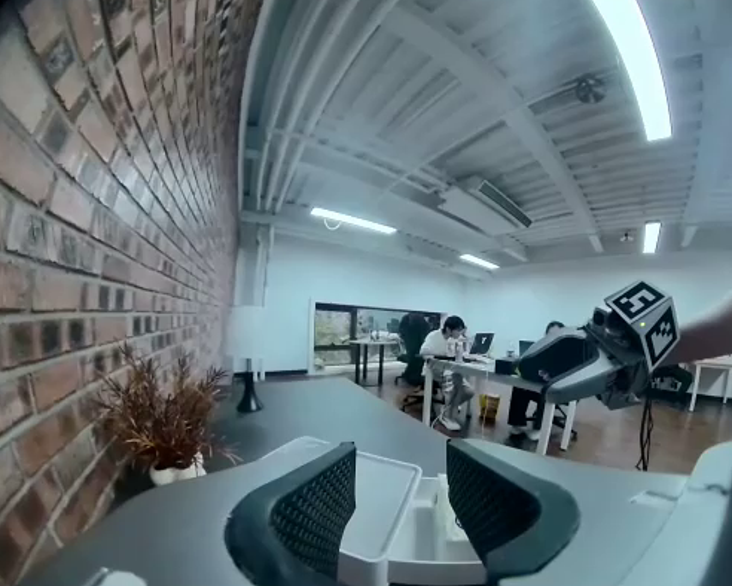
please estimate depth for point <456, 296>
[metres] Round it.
5.4 m
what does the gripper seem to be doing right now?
reaching toward the white tray or bin
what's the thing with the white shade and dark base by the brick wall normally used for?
lighting up a room
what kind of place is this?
an office
